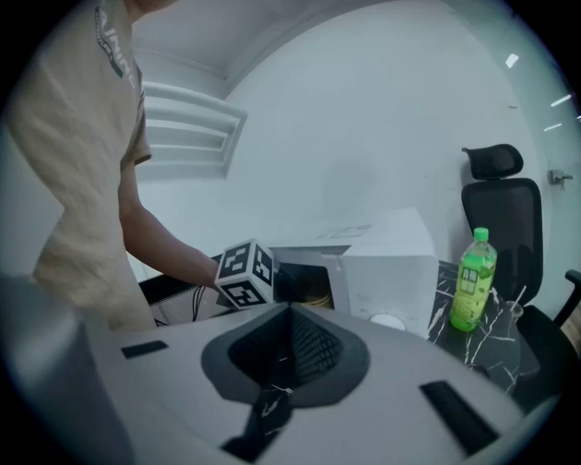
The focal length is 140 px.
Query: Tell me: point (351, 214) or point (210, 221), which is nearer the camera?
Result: point (351, 214)
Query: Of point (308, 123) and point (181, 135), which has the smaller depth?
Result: point (308, 123)
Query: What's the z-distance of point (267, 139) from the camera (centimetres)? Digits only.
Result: 94.2
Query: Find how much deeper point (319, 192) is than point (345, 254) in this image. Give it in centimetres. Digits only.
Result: 70.2
